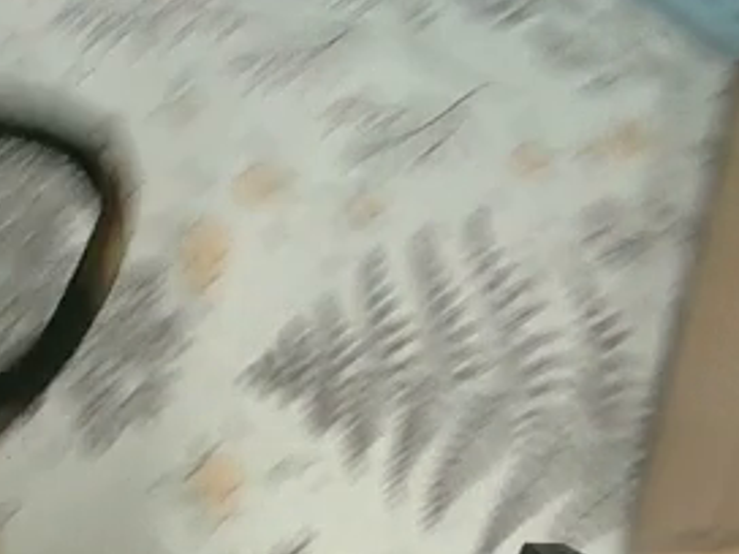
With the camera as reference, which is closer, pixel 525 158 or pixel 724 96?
pixel 525 158

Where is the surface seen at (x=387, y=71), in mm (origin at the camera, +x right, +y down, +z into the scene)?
(3, -57, 343)

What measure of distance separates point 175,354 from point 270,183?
0.055m

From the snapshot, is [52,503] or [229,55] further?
[229,55]

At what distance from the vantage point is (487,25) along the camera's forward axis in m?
0.366

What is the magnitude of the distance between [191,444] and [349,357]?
0.167ft

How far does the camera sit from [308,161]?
0.321 meters

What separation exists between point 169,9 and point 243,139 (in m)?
0.039

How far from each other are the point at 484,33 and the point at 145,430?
0.536 feet

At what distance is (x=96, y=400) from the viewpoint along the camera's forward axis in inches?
10.71

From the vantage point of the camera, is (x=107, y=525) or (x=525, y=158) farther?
(x=525, y=158)

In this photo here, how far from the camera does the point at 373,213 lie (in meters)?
0.327

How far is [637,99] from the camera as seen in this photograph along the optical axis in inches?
15.29

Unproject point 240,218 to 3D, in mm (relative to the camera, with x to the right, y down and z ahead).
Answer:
(-34, -15, 306)

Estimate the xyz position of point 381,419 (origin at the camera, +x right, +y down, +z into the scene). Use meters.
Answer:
(0.002, 0.038, 0.310)

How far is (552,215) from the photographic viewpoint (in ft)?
1.174

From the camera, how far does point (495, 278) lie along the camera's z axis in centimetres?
34.1

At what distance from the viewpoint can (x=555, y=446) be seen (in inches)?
13.19

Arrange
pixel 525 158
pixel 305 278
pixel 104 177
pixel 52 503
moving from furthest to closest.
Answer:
pixel 525 158 > pixel 305 278 > pixel 104 177 > pixel 52 503

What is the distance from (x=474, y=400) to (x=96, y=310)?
10.8 cm

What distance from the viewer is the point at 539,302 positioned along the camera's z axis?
1.137ft

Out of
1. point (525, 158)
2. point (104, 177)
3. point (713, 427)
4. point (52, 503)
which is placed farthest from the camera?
point (525, 158)

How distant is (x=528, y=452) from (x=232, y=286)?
3.78 inches
